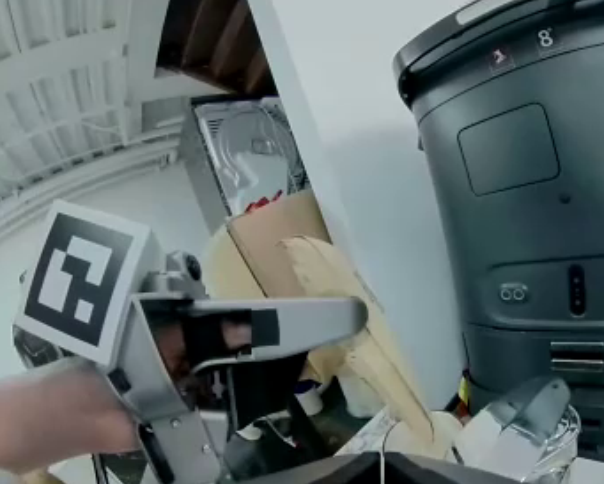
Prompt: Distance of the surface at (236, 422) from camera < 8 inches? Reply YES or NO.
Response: YES.

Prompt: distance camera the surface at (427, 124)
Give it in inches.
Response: Roughly 19.5 inches.

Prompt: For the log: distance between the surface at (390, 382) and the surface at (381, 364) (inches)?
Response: Close to 0.6 inches.

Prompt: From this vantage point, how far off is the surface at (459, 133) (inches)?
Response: 16.8 inches from the camera.

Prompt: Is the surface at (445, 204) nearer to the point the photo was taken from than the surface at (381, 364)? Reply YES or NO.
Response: NO.

